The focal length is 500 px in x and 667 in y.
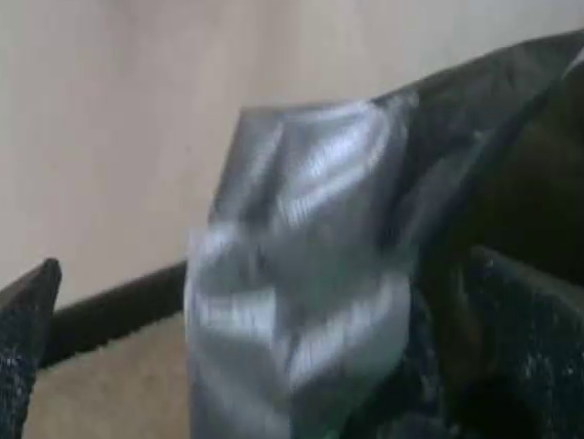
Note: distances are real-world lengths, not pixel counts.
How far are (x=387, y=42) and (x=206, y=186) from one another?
263 millimetres

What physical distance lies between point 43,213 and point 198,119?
18.4 cm

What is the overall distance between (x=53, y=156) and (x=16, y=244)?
87mm

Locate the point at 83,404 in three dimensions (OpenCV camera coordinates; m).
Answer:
(-0.228, 0.153, 0.521)

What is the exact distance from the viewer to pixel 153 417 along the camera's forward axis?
52.3 cm

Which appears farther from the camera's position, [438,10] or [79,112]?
[438,10]

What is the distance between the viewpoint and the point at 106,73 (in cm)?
47.6

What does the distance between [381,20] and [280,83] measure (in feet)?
0.463

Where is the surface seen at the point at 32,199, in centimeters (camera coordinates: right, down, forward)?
(-26.9, -1.6, 48.7)

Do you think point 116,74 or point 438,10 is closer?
point 116,74

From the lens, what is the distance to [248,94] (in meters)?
0.573

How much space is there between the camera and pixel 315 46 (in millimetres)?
591

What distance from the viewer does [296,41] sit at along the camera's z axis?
22.68 inches

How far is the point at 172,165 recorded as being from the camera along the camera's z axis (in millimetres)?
559

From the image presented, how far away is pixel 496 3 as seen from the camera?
71.3cm

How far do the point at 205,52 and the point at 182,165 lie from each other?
102mm

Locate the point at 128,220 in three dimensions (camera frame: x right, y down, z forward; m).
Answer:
(-0.189, 0.001, 0.557)

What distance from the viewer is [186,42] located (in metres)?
0.507

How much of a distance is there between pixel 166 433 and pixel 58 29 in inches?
12.60

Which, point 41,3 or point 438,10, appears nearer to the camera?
point 41,3

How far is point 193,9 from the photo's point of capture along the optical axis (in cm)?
49.7
